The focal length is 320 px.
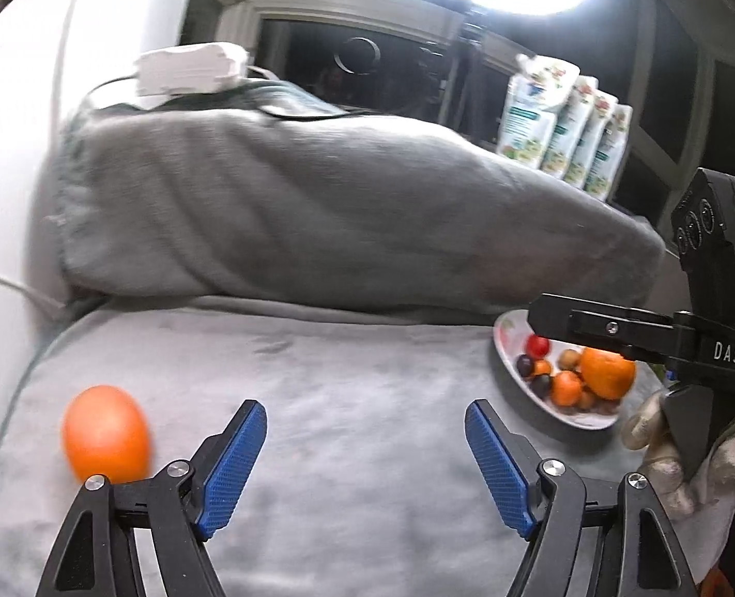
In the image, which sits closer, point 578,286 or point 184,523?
point 184,523

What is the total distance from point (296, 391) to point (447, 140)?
0.26m

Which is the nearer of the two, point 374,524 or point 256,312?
point 374,524

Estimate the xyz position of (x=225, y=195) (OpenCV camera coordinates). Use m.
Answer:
(-0.119, -0.089, 0.240)

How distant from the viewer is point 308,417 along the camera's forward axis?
0.734ft

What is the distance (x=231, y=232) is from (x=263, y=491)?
211 millimetres

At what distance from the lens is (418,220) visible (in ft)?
0.90

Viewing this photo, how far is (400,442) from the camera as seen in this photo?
221 millimetres

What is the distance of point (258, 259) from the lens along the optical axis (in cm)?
28.4

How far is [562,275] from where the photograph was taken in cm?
35.2

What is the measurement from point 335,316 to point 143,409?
20.8 centimetres

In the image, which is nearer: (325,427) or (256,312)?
(325,427)

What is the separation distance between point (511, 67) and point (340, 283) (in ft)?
3.56

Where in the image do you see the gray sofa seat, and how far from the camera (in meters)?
(347,379), 0.263 meters

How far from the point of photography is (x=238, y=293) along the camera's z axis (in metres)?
0.30

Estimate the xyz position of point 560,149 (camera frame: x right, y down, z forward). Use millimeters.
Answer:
(336, -269, 440)

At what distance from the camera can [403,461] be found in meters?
0.21

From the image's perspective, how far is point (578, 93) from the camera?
385mm
